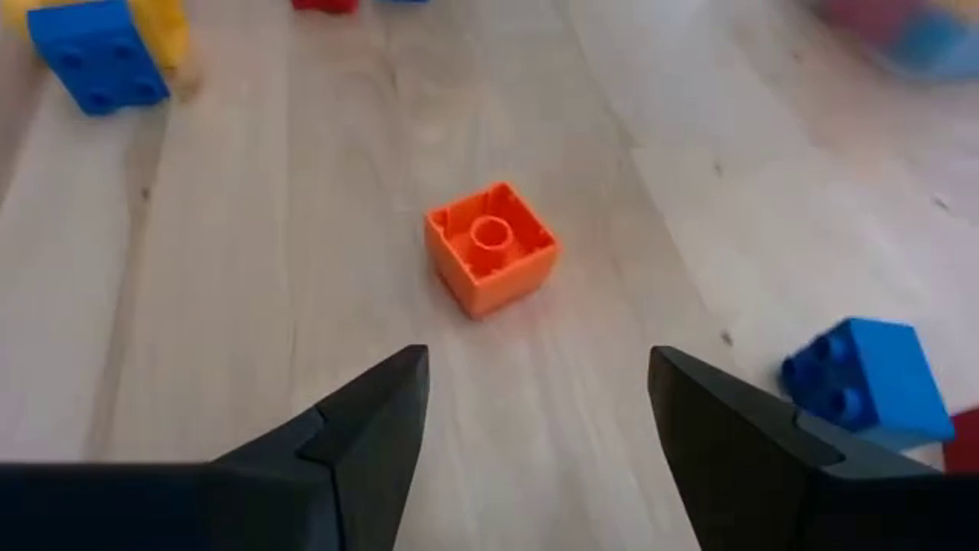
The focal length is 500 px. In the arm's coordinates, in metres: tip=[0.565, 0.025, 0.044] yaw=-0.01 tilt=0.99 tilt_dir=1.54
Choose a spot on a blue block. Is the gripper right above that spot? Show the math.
Blue block: pixel (83, 32)
Going straight down, the gripper lands at: (523, 429)
Error right in the picture ≈ -0.156 m
Error up in the picture ≈ 0.122 m
Picture right, in the arm's axes = (cos(yaw), sin(yaw)) = (cos(-0.01), sin(-0.01)) = (1.000, -0.010)
Picture up, in the arm's axes = (-sin(yaw), cos(yaw)) = (0.010, 1.000)
Move = error right · picture right + error up · picture up = -0.156 · (1.000, -0.010) + 0.122 · (0.010, 1.000) = (-0.155, 0.124) m
New position = tip + move = (0.565, 0.025) + (-0.155, 0.124) = (0.410, 0.149) m
Length of the move = √((-0.155)² + 0.124²) = 0.198 m
Lined up (within 0.02 m)? 0.198 ≥ 0.02, so no
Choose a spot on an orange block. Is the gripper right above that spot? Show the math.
Orange block: pixel (491, 244)
Going straight down, the gripper lands at: (523, 429)
Error right in the picture ≈ -0.011 m
Error up in the picture ≈ 0.054 m
Picture right, in the arm's axes = (cos(yaw), sin(yaw)) = (cos(-0.01), sin(-0.01)) = (1.000, -0.010)
Picture up, in the arm's axes = (-sin(yaw), cos(yaw)) = (0.010, 1.000)
Move = error right · picture right + error up · picture up = -0.011 · (1.000, -0.010) + 0.054 · (0.010, 1.000) = (-0.010, 0.054) m
New position = tip + move = (0.565, 0.025) + (-0.010, 0.054) = (0.555, 0.079) m
Length of the move = √((-0.010)² + 0.054²) = 0.055 m
Lined up (within 0.02 m)? 0.055 ≥ 0.02, so no
